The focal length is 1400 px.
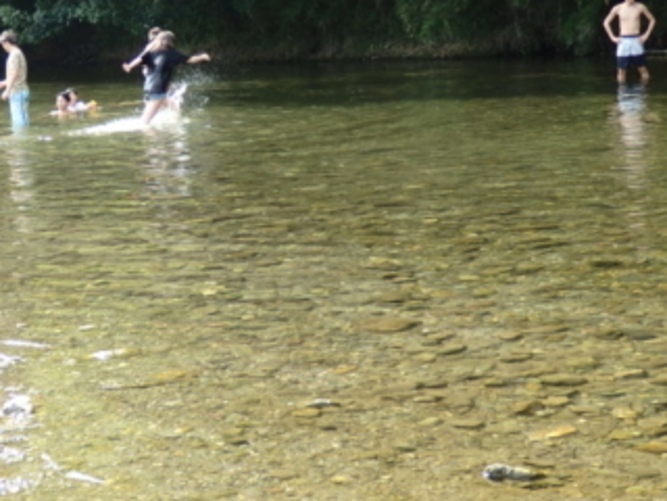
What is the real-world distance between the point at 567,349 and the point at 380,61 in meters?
32.7

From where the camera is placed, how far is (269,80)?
106 feet

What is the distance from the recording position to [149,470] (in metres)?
4.92

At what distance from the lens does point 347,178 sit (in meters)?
12.9

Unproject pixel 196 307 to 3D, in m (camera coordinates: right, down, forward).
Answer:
(-0.73, 0.30, 7.46)

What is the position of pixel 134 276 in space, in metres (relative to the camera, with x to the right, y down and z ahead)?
(-1.19, 0.16, 8.37)

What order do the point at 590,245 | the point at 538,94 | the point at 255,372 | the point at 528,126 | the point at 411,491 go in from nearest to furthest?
the point at 411,491, the point at 255,372, the point at 590,245, the point at 528,126, the point at 538,94

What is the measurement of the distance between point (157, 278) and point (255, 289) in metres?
0.71

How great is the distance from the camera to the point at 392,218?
10.3 metres

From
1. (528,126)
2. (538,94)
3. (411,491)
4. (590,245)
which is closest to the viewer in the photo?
(411,491)

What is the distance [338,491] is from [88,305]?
3.25 meters

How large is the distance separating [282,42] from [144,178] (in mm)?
30623

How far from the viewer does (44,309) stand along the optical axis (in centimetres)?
753

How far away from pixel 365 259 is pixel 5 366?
293 cm

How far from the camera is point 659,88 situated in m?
22.4

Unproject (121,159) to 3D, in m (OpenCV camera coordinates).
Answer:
(-2.37, -1.01, 15.59)

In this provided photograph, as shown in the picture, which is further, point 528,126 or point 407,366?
point 528,126

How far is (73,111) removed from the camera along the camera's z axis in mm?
23394

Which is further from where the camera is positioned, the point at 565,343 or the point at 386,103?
the point at 386,103

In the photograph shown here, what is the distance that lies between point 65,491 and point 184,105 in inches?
821

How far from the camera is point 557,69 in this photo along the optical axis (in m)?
29.6

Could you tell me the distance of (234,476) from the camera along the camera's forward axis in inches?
190

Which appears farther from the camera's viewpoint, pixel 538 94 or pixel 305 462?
pixel 538 94
